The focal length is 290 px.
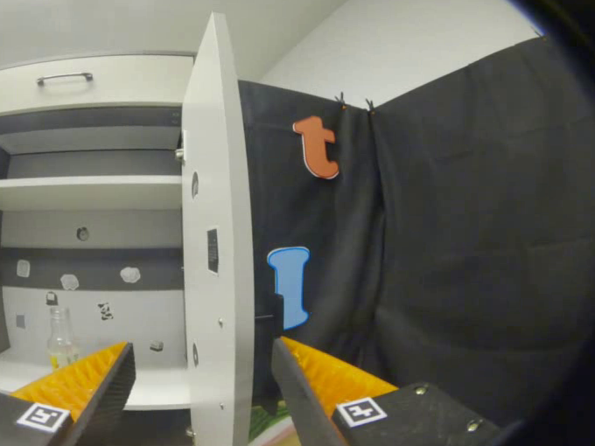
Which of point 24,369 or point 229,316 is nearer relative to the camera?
point 229,316

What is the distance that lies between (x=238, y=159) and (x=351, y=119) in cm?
101.7

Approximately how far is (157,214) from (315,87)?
1.461 m

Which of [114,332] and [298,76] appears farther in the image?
[298,76]

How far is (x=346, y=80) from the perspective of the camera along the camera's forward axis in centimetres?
141.3

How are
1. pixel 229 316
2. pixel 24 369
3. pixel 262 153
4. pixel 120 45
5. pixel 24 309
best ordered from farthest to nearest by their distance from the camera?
pixel 120 45
pixel 262 153
pixel 24 309
pixel 24 369
pixel 229 316

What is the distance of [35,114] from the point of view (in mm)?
305

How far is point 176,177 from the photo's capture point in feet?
1.461

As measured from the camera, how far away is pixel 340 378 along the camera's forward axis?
4.27 inches

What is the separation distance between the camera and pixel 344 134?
105.6cm

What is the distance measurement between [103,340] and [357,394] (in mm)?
730

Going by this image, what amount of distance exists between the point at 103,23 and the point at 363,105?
1658 mm

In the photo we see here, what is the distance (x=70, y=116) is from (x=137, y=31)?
156.9 centimetres

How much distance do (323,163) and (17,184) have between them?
90.5 centimetres

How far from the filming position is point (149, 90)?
411mm

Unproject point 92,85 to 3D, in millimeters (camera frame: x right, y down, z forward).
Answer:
(-349, -304, 356)

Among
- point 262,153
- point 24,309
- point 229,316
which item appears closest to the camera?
point 229,316

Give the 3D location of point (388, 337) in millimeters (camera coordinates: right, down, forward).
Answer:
(381, 476, 964)

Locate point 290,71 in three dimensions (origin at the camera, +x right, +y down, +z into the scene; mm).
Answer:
(43, -1278, 1847)

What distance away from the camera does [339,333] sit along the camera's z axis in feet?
3.140

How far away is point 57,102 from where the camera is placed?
1.041ft

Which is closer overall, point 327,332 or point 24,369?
point 24,369

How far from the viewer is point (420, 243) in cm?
92.4
